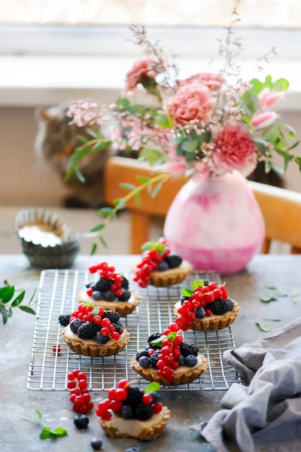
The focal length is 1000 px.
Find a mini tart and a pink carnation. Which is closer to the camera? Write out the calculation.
Mini tart: pixel (178, 373), depth ≈ 112.7 cm
Pink carnation: pixel (235, 149), depth ≈ 132.6 cm
Comparison: 112.7 < 132.6
Closer to the camera: mini tart
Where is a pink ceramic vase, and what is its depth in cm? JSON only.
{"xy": [216, 224], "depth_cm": 140.4}
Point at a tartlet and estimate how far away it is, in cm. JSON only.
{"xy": [169, 359], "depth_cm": 112.1}
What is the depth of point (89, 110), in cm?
139.4
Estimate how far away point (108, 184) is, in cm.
194.4
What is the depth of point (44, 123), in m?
1.91
